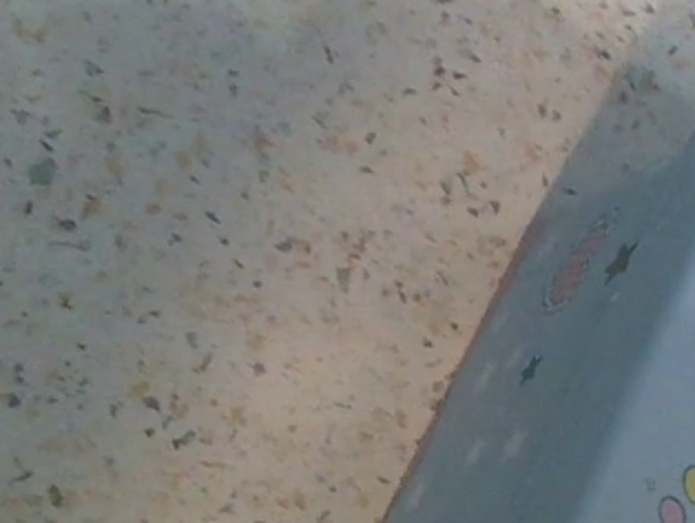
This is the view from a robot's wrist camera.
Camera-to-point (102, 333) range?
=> About 14.9 centimetres
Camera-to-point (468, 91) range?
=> About 17.1 centimetres
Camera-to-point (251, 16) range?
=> About 16.4 centimetres
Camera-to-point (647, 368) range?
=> About 9.2 centimetres
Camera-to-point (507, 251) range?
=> About 16.7 centimetres
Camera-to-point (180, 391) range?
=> About 15.0 centimetres
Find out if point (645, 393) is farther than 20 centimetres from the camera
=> No
